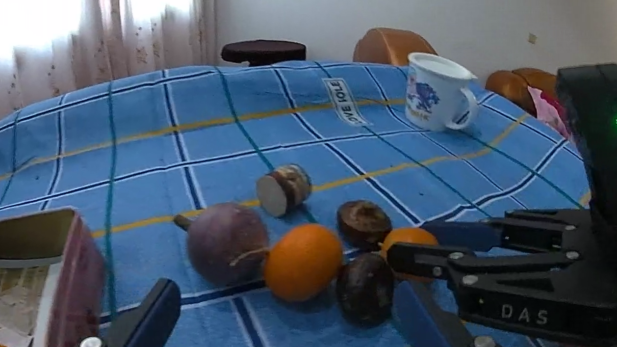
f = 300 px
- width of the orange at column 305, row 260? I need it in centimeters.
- Around 4.7 centimeters across.
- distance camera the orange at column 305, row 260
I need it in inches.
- I'd say 6.0 inches.
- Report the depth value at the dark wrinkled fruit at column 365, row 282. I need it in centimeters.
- The dark wrinkled fruit at column 365, row 282 sits about 15.2 centimeters away.
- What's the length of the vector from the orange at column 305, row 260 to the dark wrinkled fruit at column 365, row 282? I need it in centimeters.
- About 3.4 centimeters apart.
